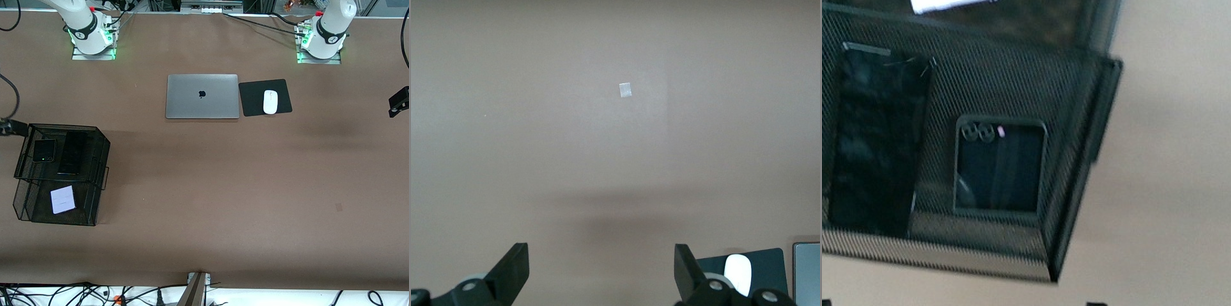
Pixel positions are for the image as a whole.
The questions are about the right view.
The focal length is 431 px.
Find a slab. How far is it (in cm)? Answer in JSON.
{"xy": [878, 139], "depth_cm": 34.5}
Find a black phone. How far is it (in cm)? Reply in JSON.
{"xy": [999, 168], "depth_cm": 35.2}
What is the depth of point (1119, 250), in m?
0.544
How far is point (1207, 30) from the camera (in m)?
0.455
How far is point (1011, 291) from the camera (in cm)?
56.0
